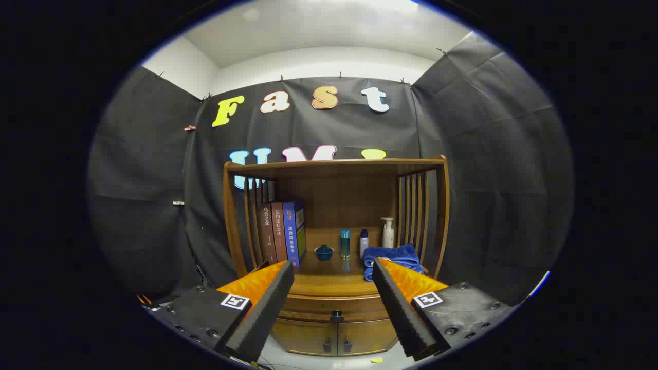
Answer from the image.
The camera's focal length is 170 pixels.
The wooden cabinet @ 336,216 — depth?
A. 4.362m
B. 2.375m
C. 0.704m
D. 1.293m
C.
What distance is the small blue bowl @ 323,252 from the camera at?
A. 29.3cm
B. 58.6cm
B.
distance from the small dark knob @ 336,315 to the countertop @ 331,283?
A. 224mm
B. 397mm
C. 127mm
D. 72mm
C.
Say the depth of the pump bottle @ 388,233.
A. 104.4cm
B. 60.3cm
B.
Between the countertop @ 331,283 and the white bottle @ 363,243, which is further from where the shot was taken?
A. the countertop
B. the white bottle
B.
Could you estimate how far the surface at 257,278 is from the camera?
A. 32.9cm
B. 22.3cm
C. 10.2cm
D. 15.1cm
C.
